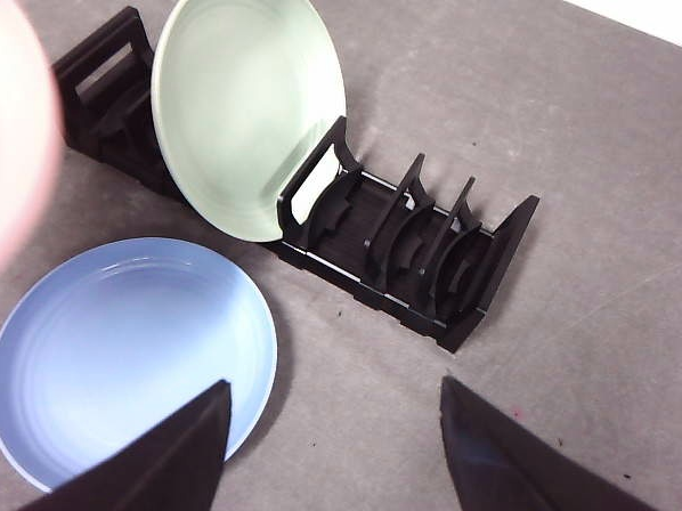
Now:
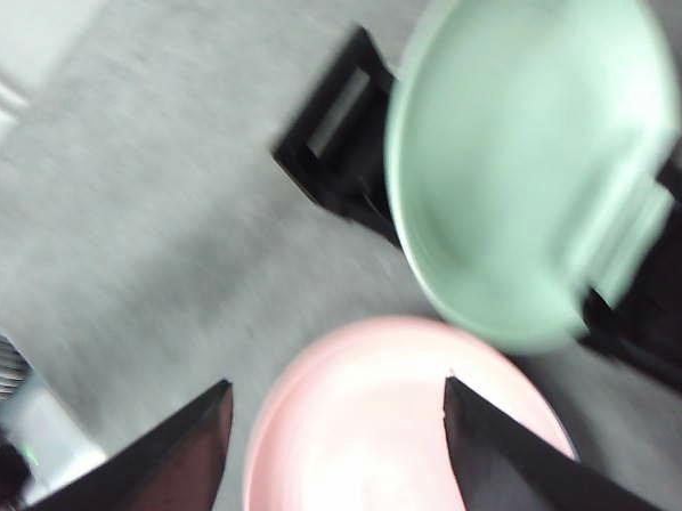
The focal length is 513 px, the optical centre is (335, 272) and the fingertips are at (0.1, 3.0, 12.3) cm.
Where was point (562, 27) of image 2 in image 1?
[279, 33]
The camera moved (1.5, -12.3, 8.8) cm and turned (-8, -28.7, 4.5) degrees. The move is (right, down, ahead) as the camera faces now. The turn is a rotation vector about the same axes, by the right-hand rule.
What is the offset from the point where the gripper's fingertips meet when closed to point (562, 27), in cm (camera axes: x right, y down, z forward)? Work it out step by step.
Same point in image 1: (279, 33)
Lens distortion: small
Corrected for the turn = (279, 33) rotated by (8, 28.7, -4.5) degrees = (528, -88)
Shift in y = -88 − 27 = -115 px
Pixels from centre = -88 − 272 = -360 px
Depth = (focal length × move down − pixels from centre × move ahead) ÷ shift = (513 × (-12.3) − (-360) × 8.8) ÷ (-115) = (-6309.9 − (-3168)) ÷ (-115) = -3141.9 ÷ (-115) = 27.3 cm
Right of the camera ≈ 12.0 cm
Down from the camera ≈ -12.9 cm
From the fingertips = (right, down, depth) − fingertips = (12.0, -12.9, 27.3) − (0.1, 3.0, 12.3) = (11.9, -15.9, 15.0) cm
Would the fingertips close on that exact spot? no
